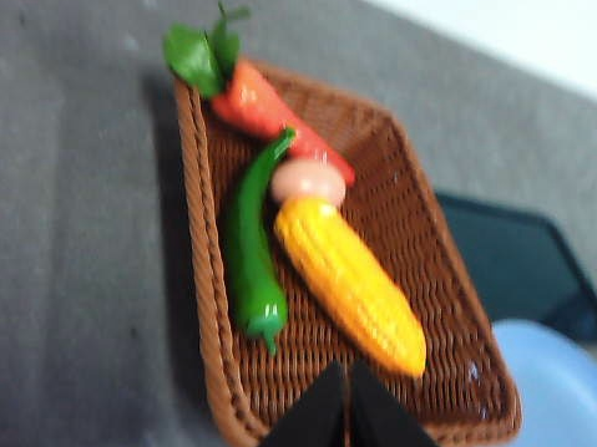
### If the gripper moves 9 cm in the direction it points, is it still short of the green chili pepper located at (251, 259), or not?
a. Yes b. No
a. Yes

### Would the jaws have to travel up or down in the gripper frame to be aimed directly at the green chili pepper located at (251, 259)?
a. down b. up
a. down

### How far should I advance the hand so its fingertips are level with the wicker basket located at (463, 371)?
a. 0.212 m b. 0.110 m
a. 0.212 m

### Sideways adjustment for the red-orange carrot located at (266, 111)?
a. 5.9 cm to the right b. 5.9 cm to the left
b. 5.9 cm to the left

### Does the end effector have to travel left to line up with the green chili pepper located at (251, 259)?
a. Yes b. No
a. Yes

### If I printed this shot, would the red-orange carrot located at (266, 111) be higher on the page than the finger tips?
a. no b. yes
b. yes

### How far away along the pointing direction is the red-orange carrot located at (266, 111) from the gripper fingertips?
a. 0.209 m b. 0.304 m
b. 0.304 m

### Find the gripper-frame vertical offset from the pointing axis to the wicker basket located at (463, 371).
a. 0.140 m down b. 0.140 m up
a. 0.140 m down

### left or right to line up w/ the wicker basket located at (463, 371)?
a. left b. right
b. right

